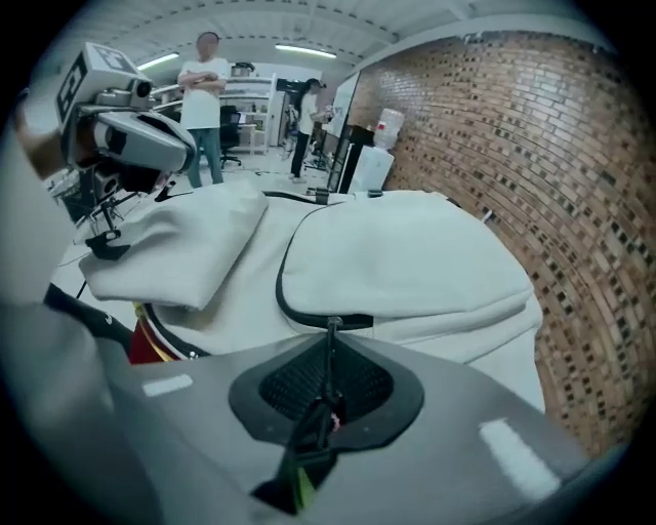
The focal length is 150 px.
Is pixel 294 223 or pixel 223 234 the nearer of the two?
pixel 223 234

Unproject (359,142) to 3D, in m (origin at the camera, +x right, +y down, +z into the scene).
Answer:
(0.326, -1.455, 1.674)

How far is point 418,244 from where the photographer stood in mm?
162

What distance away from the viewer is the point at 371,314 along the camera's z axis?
12.4 cm

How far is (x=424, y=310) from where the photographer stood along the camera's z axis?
0.119m

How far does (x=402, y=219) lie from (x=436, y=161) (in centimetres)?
144.0

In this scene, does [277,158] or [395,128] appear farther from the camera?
[277,158]

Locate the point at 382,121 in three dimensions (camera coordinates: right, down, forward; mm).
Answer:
(508, -1397, 1247)

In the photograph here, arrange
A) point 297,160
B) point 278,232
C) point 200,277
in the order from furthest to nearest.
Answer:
point 297,160
point 278,232
point 200,277

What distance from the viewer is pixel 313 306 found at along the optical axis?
132 mm

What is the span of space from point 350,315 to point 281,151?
497.3 cm

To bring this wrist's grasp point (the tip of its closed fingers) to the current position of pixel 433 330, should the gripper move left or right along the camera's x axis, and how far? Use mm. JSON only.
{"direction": "right", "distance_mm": 93}

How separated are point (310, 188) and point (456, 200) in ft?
5.979

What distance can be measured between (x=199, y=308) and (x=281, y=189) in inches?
90.72

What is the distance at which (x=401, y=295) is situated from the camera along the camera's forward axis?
0.129 meters

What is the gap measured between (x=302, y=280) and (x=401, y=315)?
98mm

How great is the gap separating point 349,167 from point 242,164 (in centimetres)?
221.8

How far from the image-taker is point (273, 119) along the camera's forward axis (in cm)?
357.9

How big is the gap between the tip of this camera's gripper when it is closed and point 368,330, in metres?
0.042

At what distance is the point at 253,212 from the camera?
0.695ft

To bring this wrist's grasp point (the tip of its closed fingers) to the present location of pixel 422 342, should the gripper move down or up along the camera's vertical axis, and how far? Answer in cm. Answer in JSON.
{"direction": "down", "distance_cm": 2.1}

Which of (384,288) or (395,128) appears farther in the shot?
(395,128)

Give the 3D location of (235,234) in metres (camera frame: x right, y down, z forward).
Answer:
(-0.115, -0.027, 0.163)

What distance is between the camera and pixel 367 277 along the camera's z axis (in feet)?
0.476

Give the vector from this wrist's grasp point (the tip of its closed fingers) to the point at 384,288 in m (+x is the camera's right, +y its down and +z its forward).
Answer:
(0.054, -0.025, 0.029)

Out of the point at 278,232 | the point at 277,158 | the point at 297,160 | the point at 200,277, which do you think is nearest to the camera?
the point at 200,277

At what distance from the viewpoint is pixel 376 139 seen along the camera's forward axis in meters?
1.400
